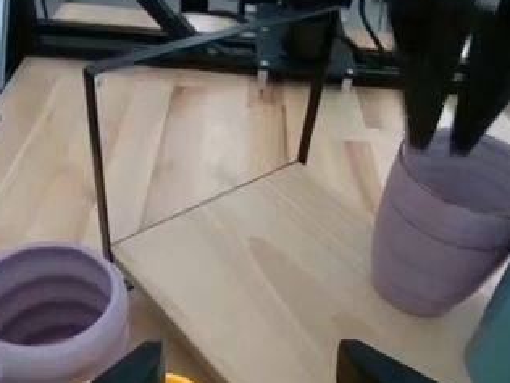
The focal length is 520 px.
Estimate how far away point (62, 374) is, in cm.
25.3
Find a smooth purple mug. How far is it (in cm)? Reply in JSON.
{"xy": [449, 233], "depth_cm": 29.3}
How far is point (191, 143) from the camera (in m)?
0.57
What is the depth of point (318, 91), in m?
0.43
